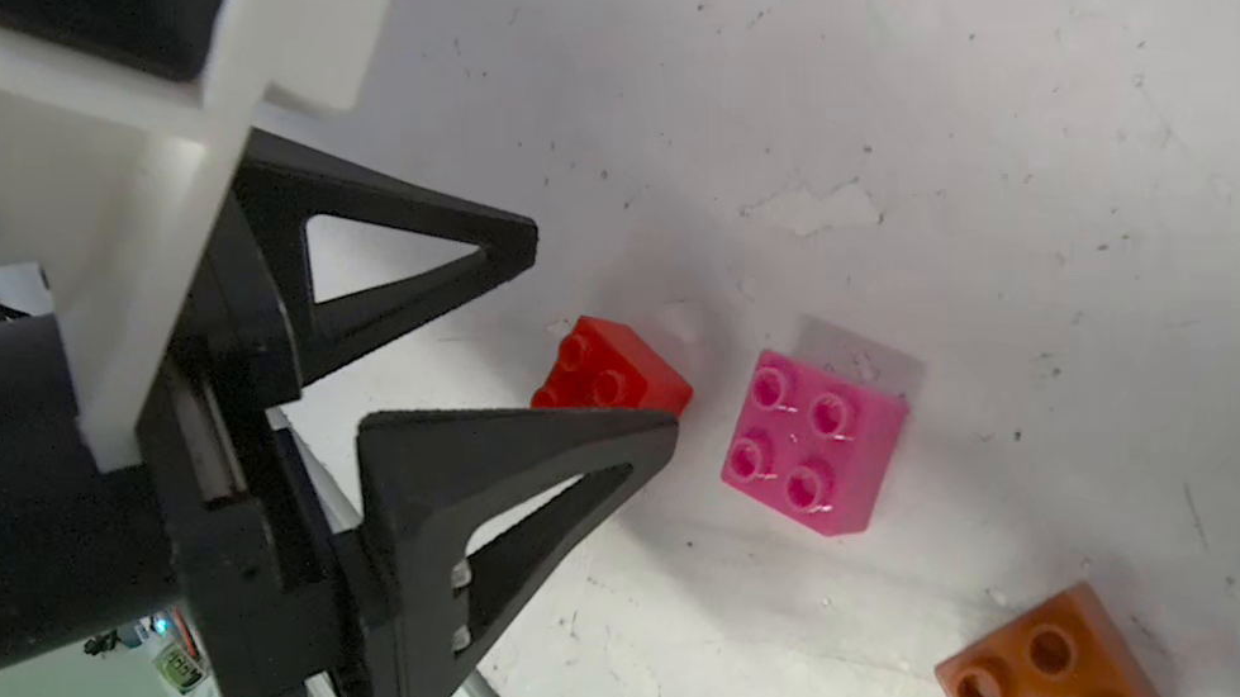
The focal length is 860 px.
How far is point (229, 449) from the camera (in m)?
0.146
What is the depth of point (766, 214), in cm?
22.5
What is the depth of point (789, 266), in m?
0.220
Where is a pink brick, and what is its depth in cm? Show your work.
Location: (816, 430)
Opposite edges: (738, 421), (884, 474)
Size in the image = √((884 − 738)² + (474 − 421)²) = 155 px
Actual size ≈ 3.5 cm
Depth = focal length × actual size ÷ size in the image = 860 × 3.5 ÷ 155 = 19.4 cm
